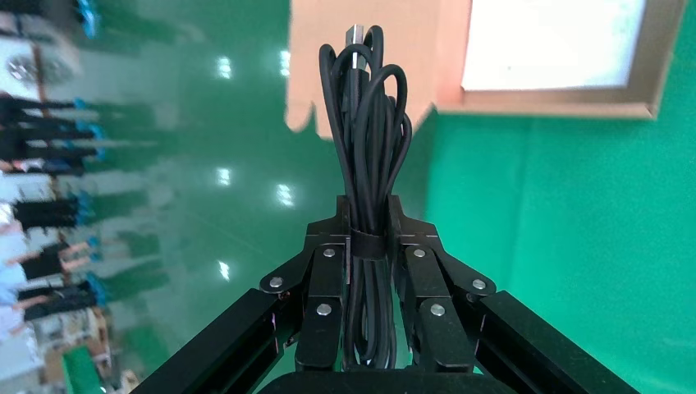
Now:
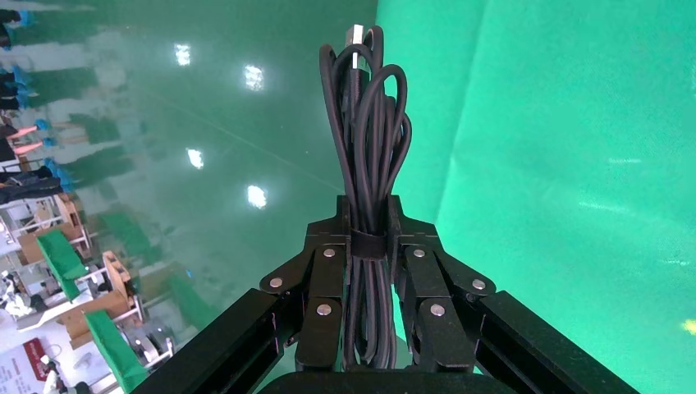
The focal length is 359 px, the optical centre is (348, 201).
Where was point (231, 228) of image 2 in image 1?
hidden
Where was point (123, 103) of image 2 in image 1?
[166, 220]
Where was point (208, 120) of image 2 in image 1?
[244, 242]
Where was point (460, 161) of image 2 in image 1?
hidden
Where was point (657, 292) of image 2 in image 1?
out of view
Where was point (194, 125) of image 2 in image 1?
[231, 246]
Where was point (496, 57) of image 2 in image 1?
[508, 213]
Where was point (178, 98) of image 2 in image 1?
[219, 220]
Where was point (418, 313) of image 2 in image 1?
on the gripper
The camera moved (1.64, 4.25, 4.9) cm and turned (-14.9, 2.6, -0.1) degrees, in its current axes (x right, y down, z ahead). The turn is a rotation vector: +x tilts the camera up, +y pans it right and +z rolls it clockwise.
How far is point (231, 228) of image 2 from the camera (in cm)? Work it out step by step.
Same point in image 1: hidden, so can't triangulate
Depth ≈ 71.0 cm
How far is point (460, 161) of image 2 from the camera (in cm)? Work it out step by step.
Same point in image 1: hidden, so can't triangulate
Depth ≈ 35.7 cm
